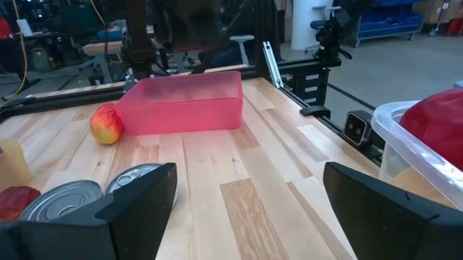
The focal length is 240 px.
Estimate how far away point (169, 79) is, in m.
0.59
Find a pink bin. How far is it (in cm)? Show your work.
Position in the image: (190, 103)
Opposite edges: (116, 108), (242, 99)
Apparent size = √((242 − 116)² + (108 − 99)²) = 126 px
Real size ≈ 23.8 cm
Depth = focal length × real size / apparent size = 240 × 23.8 / 126 = 45.3 cm
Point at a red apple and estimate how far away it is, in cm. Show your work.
Position in the image: (106, 126)
Opposite edges: (98, 109), (113, 143)
Apparent size = √((113 − 98)² + (143 − 109)²) = 37 px
Real size ≈ 7.2 cm
Depth = focal length × real size / apparent size = 240 × 7.2 / 37 = 46.7 cm
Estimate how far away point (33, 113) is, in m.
0.63
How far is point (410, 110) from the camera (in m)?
0.16
